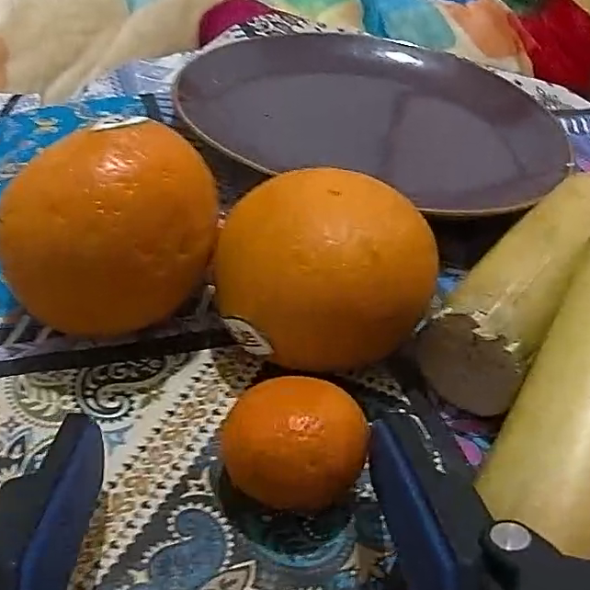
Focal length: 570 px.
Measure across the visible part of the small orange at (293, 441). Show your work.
Physical span ≈ 3.0 cm
Opposite edges: (285, 509), (302, 377)
Apparent span = √((302 − 285)² + (509 − 377)²) = 133 px
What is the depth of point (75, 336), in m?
0.164
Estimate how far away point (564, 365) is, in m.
0.111
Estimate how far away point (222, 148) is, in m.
0.206
